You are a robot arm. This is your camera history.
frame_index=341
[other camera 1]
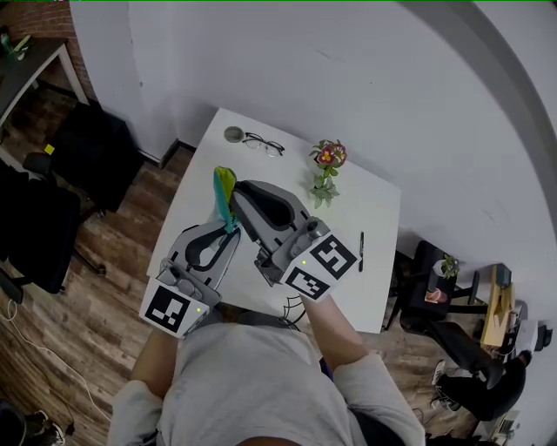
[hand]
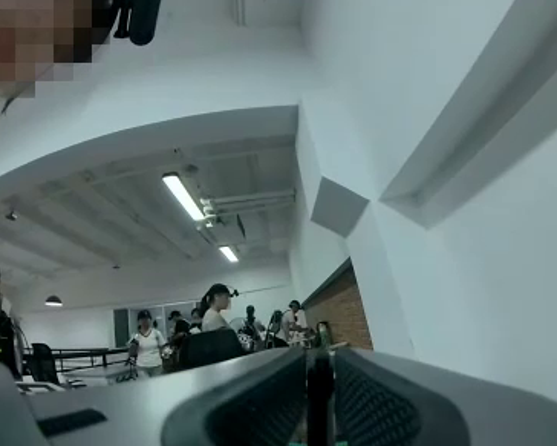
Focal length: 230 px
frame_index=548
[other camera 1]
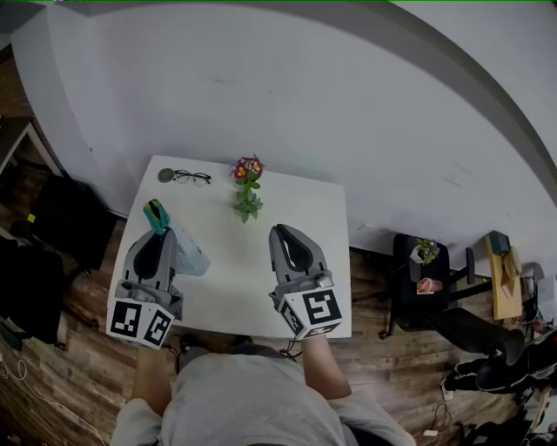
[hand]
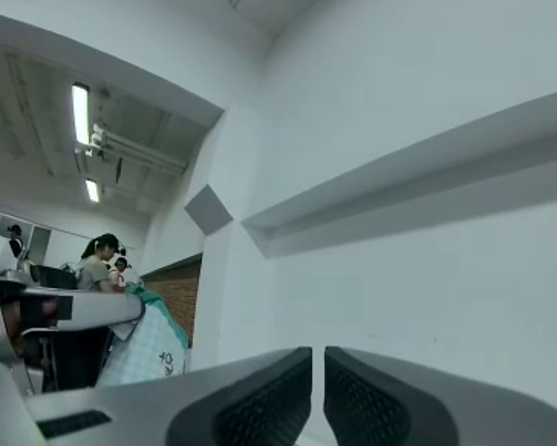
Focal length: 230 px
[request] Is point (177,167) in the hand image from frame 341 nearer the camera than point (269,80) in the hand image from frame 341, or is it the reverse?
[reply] point (269,80) in the hand image from frame 341
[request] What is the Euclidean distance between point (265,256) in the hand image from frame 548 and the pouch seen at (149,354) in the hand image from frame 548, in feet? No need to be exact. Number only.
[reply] 3
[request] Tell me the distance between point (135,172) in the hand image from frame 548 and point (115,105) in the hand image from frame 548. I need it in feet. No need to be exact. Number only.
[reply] 5
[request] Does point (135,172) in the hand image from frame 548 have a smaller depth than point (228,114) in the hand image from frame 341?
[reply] no
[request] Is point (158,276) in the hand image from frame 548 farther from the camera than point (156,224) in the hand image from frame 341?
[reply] no
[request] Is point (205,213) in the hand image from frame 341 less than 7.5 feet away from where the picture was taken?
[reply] no
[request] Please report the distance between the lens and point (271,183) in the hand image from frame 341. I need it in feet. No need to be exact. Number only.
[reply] 12
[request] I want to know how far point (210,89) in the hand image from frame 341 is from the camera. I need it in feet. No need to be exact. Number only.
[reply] 4
